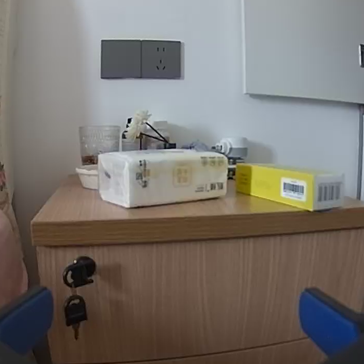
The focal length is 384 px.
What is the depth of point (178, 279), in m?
0.393
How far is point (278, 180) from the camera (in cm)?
44.6
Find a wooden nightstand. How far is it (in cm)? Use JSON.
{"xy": [205, 271], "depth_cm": 39.8}
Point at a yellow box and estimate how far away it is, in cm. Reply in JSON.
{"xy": [287, 186], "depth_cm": 42.9}
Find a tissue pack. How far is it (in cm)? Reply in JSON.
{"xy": [163, 184], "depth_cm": 42.2}
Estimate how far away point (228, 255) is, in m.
0.400
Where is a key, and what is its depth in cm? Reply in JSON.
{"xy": [74, 312], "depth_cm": 35.0}
